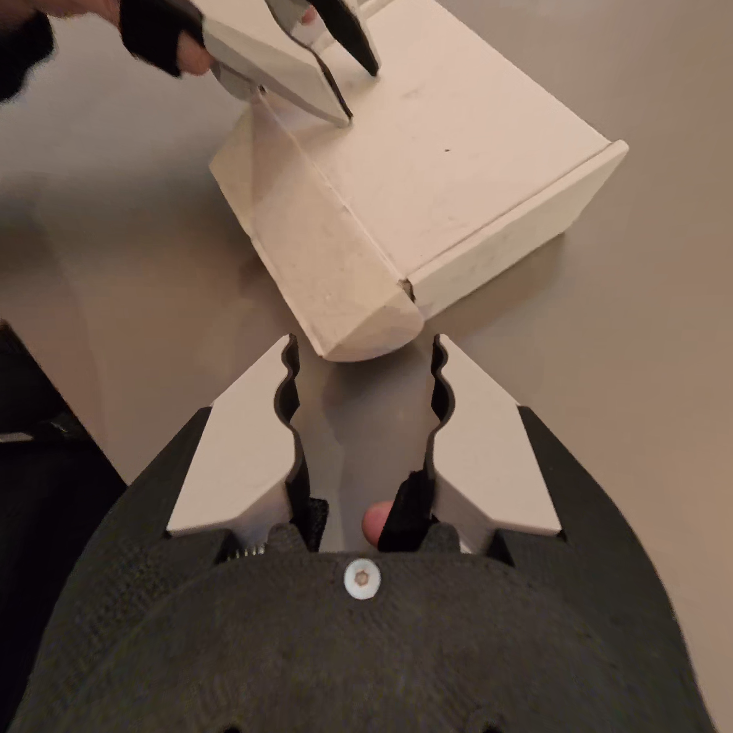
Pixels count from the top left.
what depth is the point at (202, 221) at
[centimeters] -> Its depth is about 22.7 cm.
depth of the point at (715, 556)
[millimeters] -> Looks like 131 mm.
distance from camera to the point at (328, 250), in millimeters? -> The point at (328, 250) sits about 146 mm away.
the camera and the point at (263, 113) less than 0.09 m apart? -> No
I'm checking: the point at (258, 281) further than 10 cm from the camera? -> Yes
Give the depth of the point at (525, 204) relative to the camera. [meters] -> Estimated at 0.127 m.
